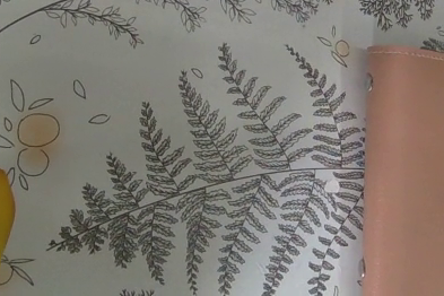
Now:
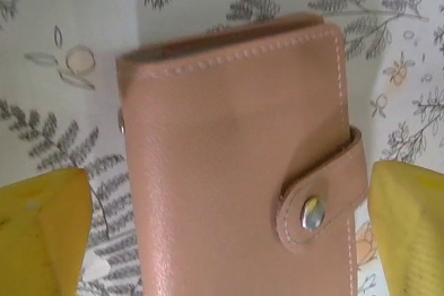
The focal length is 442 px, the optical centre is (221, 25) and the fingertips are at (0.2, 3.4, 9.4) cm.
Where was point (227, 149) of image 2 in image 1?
[432, 114]
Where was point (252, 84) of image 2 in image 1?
out of view
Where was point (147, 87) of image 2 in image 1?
[394, 58]
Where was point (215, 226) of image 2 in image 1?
[421, 161]
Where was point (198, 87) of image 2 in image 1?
[420, 68]
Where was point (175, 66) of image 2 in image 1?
[410, 51]
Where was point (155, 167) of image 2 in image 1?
[394, 106]
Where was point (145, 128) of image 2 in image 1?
[390, 82]
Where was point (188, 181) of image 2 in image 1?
[410, 124]
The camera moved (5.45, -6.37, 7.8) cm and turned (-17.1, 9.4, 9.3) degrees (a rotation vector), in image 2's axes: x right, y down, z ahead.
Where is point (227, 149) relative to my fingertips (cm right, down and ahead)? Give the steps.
In image 1: (432, 114)
Lens distortion: small
Corrected for the turn = (432, 114) rotated by (17.1, -9.4, -9.3) degrees = (348, -48)
Disparity in y = -48 - 149 = -197 px
Pixels from centre = -48 - 25 = -73 px
Depth = (focal length * move down - pixels from centre * move ahead) / disparity = (442 * (-6.37) - (-73) * 7.8) / (-197) = (-2815.54 - (-569.4)) / (-197) = -2246.14 / (-197) = 11.4 cm
Right of the camera = (x - centre x) * depth / focal length = (227 - 221) * 11.4 / 442 = 0.2 cm
Down from the camera = (y - centre y) * depth / focal length = (149 - 25) * 11.4 / 442 = 3.2 cm
From the fingertips = (right, down, depth) - fingertips = (0.2, 3.2, 11.4) - (0.2, 3.4, 9.4) = (0.0, -0.2, 2.0) cm
Between the fingers? no
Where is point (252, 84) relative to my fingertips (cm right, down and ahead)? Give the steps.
In image 1: out of view, so can't triangulate
Depth by eye ~ 11.8 cm
Right of the camera = (x - centre x) * depth / focal length = (252 - 221) * 11.8 / 442 = 0.8 cm
Down from the camera = (y - centre y) * depth / focal length = (84 - 25) * 11.8 / 442 = 1.6 cm
From the fingertips = (right, down, depth) - fingertips = (0.8, 1.6, 11.8) - (0.2, 3.4, 9.4) = (0.6, -1.8, 2.4) cm
Between the fingers? no
